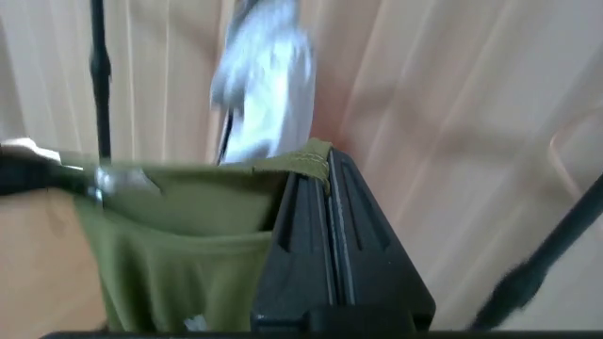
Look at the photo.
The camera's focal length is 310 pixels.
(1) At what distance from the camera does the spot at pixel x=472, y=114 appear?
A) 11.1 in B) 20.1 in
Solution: B
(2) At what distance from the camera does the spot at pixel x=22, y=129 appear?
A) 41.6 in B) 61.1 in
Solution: A
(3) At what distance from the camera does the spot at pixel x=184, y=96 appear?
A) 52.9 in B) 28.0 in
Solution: B
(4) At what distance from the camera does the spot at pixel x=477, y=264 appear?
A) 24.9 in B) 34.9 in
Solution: A
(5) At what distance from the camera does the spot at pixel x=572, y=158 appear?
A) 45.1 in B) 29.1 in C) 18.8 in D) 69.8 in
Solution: C
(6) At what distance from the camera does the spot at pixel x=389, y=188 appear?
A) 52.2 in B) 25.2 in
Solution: B
